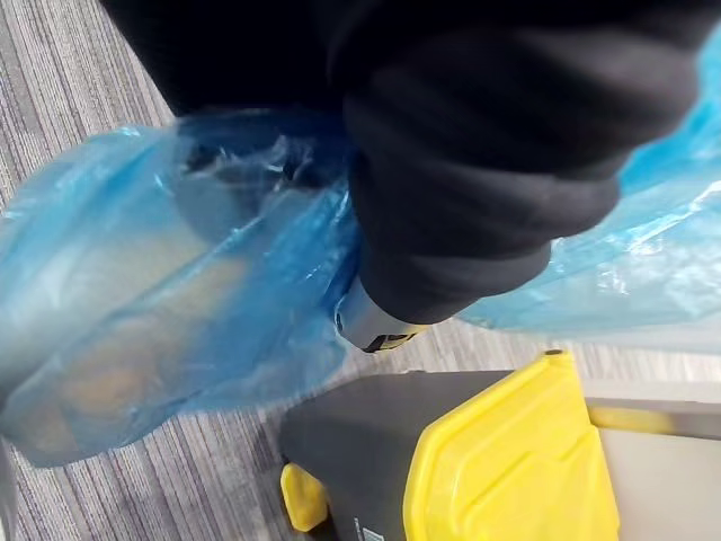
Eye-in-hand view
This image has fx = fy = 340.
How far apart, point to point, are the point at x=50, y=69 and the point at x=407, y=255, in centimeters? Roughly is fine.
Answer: About 83 cm
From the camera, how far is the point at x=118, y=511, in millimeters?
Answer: About 563 mm
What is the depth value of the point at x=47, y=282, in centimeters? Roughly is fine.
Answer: About 11 cm
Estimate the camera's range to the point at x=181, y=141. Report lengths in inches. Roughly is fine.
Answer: About 4 in
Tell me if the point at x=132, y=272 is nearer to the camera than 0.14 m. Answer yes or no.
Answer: Yes
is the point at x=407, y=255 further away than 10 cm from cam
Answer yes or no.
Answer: No
